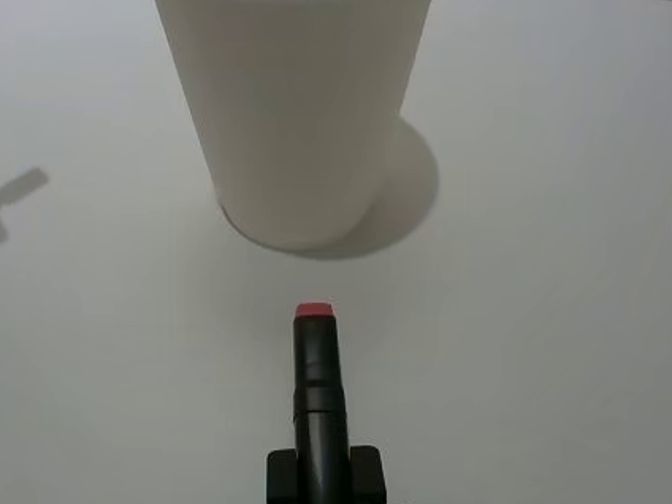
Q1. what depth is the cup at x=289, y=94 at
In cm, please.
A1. 17.4 centimeters

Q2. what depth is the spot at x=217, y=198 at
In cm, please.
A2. 24.5 centimeters

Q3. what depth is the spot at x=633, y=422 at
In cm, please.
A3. 21.0 centimeters

